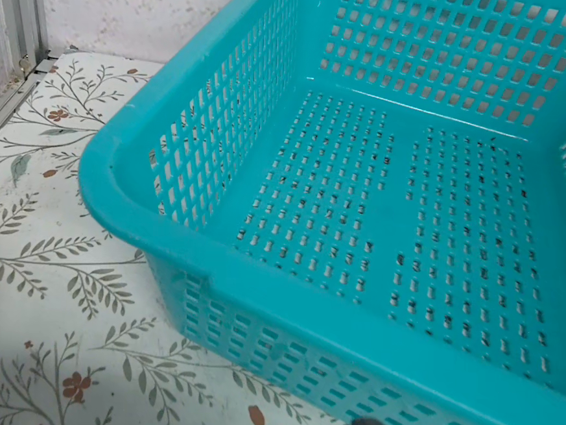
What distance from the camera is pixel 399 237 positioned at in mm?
303

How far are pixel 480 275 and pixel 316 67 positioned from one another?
0.665 ft

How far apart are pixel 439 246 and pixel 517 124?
0.158 metres

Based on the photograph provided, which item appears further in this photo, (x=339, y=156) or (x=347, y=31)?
(x=347, y=31)

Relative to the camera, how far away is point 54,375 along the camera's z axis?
0.615 ft

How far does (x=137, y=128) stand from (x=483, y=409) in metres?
0.127

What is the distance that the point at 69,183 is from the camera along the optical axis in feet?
0.888

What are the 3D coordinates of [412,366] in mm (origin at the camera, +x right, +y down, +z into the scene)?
(29, 35, 121)

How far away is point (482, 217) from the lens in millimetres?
336

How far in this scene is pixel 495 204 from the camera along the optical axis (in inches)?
13.80

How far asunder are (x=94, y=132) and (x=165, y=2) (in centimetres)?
15.7

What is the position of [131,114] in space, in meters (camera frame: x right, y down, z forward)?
(-0.059, -0.036, 0.160)

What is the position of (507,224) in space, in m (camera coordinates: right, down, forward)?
(0.137, 0.006, 0.337)

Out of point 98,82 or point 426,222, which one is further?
point 98,82

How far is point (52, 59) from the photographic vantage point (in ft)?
1.344

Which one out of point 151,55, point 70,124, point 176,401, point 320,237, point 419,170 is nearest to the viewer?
point 176,401

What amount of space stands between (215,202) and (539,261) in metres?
0.198

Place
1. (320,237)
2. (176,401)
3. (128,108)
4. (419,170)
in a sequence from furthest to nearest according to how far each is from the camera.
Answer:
(419,170) → (320,237) → (176,401) → (128,108)

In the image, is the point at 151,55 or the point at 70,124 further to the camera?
the point at 151,55

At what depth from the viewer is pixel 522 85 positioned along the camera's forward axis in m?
0.396

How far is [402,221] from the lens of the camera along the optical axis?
31.4cm

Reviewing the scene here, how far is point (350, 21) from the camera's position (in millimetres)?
386

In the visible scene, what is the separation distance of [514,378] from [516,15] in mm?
321
